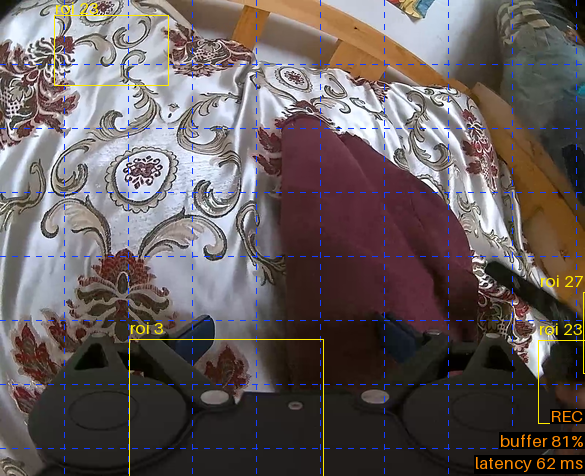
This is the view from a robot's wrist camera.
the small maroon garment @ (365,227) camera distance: 8.2 inches
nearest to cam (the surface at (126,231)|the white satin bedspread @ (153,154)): the surface at (126,231)
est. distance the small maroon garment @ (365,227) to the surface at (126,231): 7.3 inches
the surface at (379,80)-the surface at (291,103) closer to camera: the surface at (291,103)
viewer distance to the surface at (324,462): 1.6 inches
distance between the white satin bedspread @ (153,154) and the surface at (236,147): 3.3 inches
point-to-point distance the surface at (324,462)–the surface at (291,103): 14.8 inches
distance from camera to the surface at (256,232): 9.3 inches
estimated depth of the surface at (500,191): 17.2 inches
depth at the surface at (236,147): 10.2 inches
